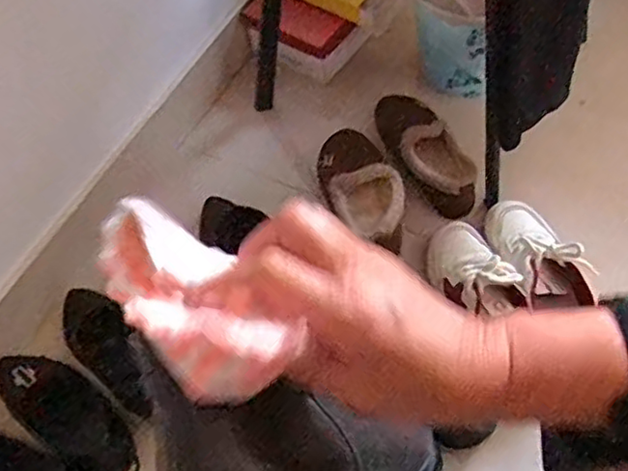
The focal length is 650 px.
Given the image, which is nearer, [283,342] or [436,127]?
[283,342]

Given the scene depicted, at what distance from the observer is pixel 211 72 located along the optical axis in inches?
43.65

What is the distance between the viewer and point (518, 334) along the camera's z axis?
313mm

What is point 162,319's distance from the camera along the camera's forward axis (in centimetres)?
30.3

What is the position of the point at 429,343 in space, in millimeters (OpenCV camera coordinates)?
(54, 50, 301)

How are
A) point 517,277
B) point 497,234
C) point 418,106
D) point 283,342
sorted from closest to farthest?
point 283,342 < point 517,277 < point 497,234 < point 418,106

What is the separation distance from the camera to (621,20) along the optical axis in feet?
3.56

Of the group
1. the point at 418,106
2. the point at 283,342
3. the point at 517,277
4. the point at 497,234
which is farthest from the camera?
the point at 418,106

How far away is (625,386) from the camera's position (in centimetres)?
29.6

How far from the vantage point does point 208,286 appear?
0.31m

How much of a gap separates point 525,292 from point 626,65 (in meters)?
0.55

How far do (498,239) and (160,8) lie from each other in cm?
63.1

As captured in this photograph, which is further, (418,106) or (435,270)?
(418,106)

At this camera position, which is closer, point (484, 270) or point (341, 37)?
point (484, 270)

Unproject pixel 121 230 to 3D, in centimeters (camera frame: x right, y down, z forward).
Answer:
(-8.7, -0.3, 31.3)

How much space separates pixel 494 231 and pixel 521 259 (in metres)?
0.08

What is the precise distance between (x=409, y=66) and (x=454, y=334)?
83.9 centimetres

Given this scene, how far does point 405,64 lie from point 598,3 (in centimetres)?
35.8

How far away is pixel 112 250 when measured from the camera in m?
0.31

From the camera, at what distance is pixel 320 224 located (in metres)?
0.32

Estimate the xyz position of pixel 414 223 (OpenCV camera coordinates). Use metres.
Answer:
(0.159, -0.019, 1.011)

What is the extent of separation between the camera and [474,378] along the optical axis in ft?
1.00

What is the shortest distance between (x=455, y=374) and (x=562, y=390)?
5.3cm
